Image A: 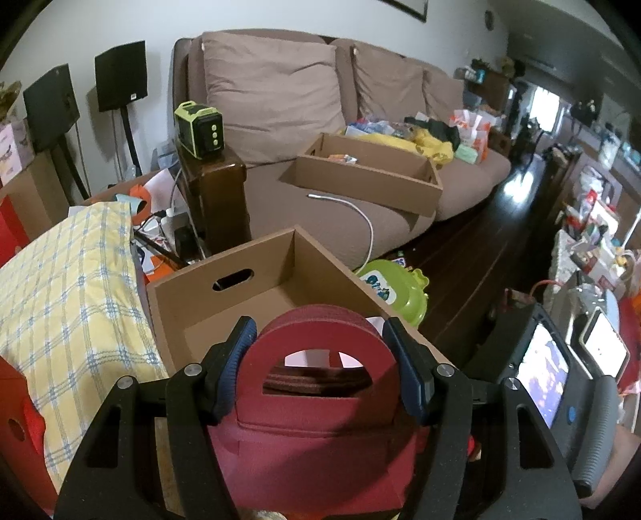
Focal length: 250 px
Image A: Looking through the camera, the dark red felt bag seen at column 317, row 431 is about 0.079 m away.
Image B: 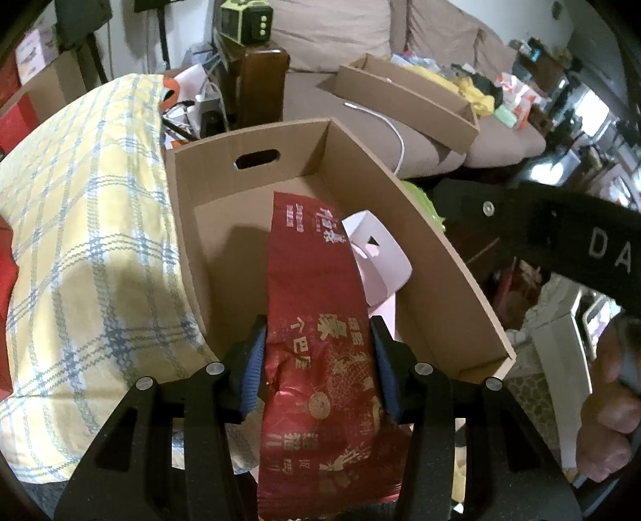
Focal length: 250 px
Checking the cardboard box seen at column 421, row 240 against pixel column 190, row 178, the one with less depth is the cardboard box seen at column 421, row 240.
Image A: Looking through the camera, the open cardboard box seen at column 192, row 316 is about 0.347 m away.
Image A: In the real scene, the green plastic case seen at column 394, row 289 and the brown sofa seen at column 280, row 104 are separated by 0.660 m, point to point.
